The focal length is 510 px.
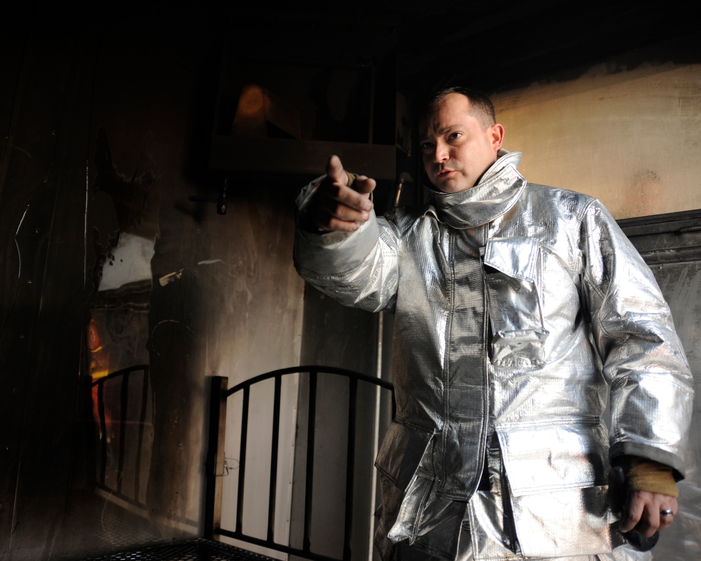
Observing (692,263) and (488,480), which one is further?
(692,263)

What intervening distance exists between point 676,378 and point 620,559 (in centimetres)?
38

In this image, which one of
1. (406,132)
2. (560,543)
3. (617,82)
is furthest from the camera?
(406,132)

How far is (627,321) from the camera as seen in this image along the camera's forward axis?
106 centimetres

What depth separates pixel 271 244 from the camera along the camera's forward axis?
276 centimetres

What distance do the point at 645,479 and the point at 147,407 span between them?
1.85 metres

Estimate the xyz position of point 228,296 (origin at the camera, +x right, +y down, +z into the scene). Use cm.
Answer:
(-60, 8, 250)

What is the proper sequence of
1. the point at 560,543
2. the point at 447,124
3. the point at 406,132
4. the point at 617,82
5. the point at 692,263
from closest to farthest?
the point at 560,543 → the point at 447,124 → the point at 692,263 → the point at 617,82 → the point at 406,132

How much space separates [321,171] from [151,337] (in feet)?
3.35

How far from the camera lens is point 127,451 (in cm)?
205

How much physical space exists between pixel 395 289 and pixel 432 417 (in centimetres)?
32

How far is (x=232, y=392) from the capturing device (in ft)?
7.71

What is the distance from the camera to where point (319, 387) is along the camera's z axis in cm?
275

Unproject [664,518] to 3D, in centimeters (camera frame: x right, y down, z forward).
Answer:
(58, 44, 94)

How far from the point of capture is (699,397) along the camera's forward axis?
1713mm

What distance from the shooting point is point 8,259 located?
1766 millimetres

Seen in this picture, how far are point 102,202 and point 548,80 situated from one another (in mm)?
2020

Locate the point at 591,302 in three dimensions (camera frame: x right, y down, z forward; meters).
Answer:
(0.54, 0.05, 1.14)

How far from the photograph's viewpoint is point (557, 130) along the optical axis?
2.25 m

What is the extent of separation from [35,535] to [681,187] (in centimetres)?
267

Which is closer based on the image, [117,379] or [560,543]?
[560,543]

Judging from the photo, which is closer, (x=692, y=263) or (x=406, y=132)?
(x=692, y=263)

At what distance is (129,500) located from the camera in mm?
2041
